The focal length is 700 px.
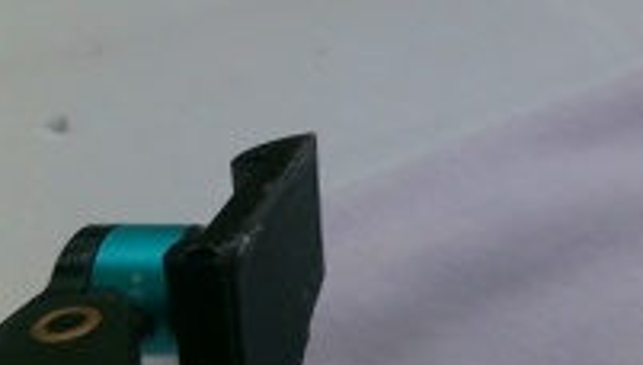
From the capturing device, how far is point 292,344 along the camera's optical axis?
0.087 m

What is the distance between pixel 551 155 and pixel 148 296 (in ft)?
0.554

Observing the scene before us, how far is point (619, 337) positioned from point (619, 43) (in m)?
0.132

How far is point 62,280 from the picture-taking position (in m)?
0.083

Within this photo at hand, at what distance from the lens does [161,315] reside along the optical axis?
0.079m

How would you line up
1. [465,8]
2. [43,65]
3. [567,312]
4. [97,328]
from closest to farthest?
[97,328] → [567,312] → [43,65] → [465,8]

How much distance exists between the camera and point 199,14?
0.816ft

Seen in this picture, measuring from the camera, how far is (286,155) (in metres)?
0.096

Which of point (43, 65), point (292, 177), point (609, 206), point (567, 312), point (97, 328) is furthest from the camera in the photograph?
point (43, 65)

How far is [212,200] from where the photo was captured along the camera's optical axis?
200mm

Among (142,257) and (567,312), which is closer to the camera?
(142,257)

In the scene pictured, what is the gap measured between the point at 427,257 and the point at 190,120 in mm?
82

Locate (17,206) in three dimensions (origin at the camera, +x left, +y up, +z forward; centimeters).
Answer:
(7.6, -0.6, 19.5)

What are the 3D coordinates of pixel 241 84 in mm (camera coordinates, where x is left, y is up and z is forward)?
(24, 31, 229)

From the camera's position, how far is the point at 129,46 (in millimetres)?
236

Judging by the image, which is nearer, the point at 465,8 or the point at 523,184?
the point at 523,184

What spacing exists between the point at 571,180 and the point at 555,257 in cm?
3.1

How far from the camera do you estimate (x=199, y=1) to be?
253 millimetres

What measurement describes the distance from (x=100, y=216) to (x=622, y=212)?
0.150 m

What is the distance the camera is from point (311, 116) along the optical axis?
0.222 meters

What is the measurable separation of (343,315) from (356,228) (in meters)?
0.027

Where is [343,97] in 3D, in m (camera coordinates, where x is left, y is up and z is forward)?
(-0.008, 0.028, 0.228)

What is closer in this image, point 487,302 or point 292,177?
point 292,177
